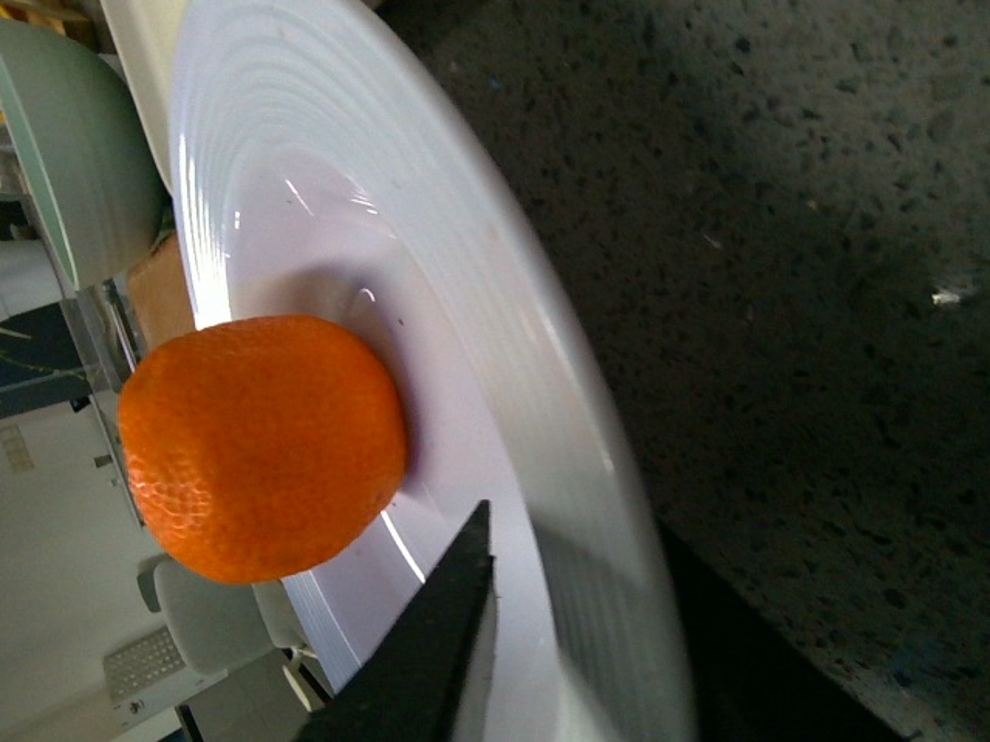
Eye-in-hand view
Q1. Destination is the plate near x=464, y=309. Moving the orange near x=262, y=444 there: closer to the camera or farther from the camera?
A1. closer

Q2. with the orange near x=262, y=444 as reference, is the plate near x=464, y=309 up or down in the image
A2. up

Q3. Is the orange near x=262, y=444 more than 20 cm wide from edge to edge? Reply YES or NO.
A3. NO

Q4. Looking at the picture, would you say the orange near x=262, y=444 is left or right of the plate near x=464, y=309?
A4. left

